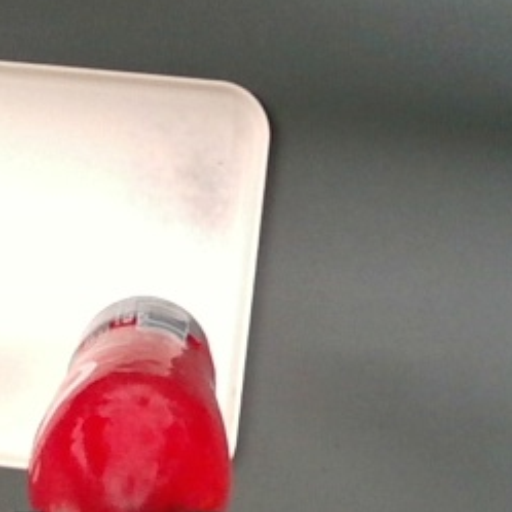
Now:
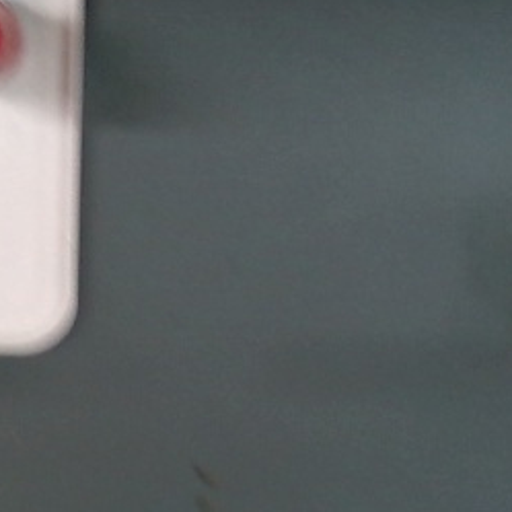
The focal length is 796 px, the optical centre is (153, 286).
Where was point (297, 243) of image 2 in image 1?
[442, 409]
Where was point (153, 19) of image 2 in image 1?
[323, 206]
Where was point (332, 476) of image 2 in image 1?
out of view
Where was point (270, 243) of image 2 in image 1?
[417, 408]
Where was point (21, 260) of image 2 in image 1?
hidden
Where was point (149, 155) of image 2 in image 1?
[311, 320]
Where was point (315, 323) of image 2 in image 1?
[457, 487]
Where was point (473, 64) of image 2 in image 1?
out of view
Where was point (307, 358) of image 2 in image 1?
out of view
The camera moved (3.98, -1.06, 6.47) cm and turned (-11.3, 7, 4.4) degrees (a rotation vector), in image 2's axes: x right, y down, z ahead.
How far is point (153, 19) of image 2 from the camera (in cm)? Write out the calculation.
In image 1: (323, 206)
Lens distortion: small
With the camera's turn undone = (323, 206) rotated by (11.3, -7, -4.4) degrees = (215, 35)
Shift in x = 215 - 153 = 62 px
Pixels from centre = 215 - 153 = 62 px
Depth = (focal length * move right - pixels from centre * move ahead) / shift = (796 * 3.98 - 62 * 6.47) / 62 = (3168.08 - 401.14) / 62 = 2766.94 / 62 = 44.6 cm
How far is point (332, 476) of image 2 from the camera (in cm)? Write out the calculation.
In image 1: out of view, so can't triangulate
Depth by eye ≈ 53.6 cm
